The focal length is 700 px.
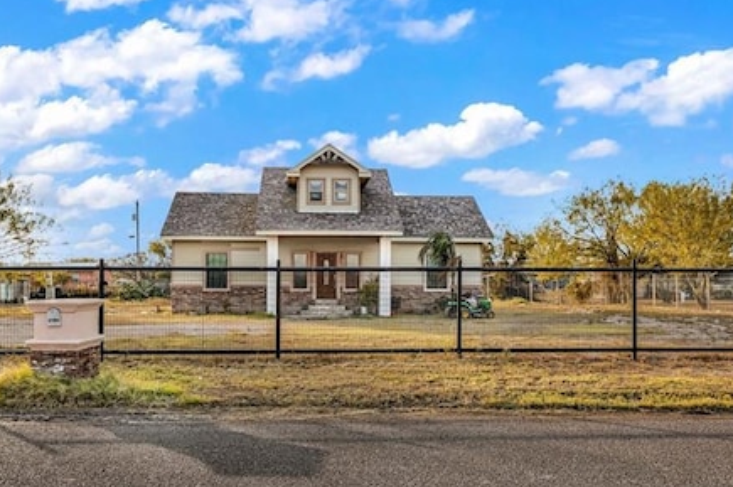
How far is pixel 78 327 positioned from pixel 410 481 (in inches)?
206

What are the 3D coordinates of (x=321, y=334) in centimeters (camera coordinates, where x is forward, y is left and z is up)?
(1539, 102, -204)

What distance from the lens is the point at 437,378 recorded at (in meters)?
9.21

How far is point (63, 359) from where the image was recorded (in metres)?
8.12

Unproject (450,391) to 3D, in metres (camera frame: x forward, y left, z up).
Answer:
(8.26, -1.00, -1.77)

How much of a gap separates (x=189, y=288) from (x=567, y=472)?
68.1ft

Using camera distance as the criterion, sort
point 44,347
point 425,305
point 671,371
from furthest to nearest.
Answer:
point 425,305 → point 671,371 → point 44,347

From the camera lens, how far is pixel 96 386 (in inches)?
310

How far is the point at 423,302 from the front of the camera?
25398 mm

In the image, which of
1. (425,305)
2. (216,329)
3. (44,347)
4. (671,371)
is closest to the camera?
(44,347)

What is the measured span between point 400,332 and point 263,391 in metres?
8.30

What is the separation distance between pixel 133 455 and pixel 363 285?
18978 millimetres

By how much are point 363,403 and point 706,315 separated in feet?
54.2

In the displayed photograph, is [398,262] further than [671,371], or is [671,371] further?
[398,262]

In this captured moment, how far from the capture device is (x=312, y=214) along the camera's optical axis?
2539cm

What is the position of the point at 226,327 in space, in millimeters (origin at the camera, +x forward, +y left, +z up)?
(17027, 3474, -2096)

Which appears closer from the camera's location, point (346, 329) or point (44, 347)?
point (44, 347)

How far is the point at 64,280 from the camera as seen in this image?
30.0 m

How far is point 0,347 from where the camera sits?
37.1 ft

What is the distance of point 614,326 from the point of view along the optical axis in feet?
60.3

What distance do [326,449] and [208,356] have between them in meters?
5.85

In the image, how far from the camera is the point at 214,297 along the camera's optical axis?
24.5m
